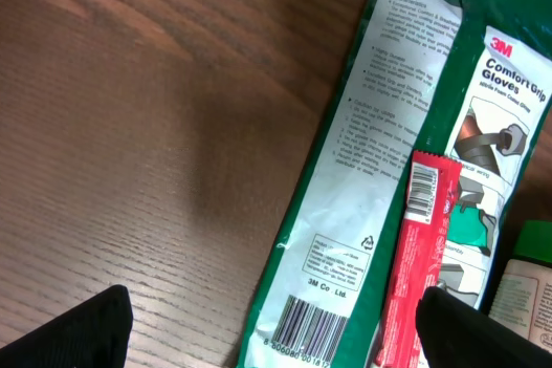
Gripper to the right of the black printed barcode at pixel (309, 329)? Answer in JSON. Answer: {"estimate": false}
Which direction, right or left, takes the gripper closer to the red snack bag at pixel (435, 170)? Answer in JSON. Answer: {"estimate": "right"}
The black printed barcode remains still. In the picture, must the red snack bag at pixel (435, 170) travel down or up to get to it? Answer in JSON. Answer: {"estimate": "down"}
Would the gripper's fingertips stop short of the red snack bag at pixel (435, 170) on a forward move of 0.08 m? Answer in JSON. Answer: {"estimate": true}
